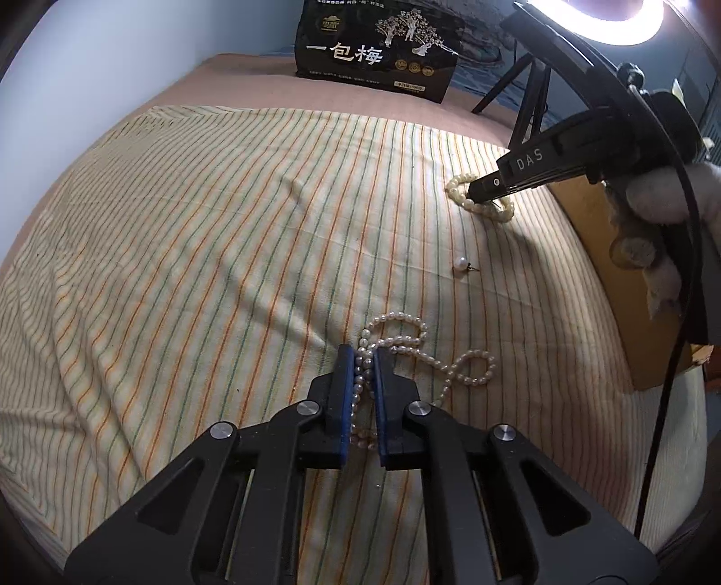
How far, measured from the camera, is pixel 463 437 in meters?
0.068

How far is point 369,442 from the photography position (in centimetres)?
10.2

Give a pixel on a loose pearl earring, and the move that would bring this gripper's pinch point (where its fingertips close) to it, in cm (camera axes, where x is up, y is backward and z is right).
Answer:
[460,263], offset (4.7, -2.3, 5.7)

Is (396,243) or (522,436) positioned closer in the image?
(522,436)

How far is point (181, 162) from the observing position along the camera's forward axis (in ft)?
0.572

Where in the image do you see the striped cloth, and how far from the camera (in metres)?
[202,233], 0.142 metres

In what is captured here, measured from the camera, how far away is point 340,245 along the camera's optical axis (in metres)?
0.153

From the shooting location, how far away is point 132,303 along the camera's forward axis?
111mm

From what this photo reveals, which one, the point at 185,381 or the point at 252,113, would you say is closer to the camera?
the point at 185,381

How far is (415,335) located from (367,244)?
0.058 m

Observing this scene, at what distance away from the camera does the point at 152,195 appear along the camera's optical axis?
0.152 m

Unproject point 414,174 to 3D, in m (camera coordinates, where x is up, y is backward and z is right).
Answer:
(0.087, -0.205, 0.042)

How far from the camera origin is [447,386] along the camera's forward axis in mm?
119

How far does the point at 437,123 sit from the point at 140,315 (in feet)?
1.121

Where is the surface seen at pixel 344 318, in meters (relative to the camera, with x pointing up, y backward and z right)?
(-0.016, -0.130, -0.008)

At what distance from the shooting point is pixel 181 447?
0.084 m

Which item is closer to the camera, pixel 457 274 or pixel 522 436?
pixel 522 436

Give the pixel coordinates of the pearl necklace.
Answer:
[406,342]

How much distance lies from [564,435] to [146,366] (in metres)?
0.221

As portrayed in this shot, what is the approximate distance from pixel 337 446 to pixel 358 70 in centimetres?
43.0
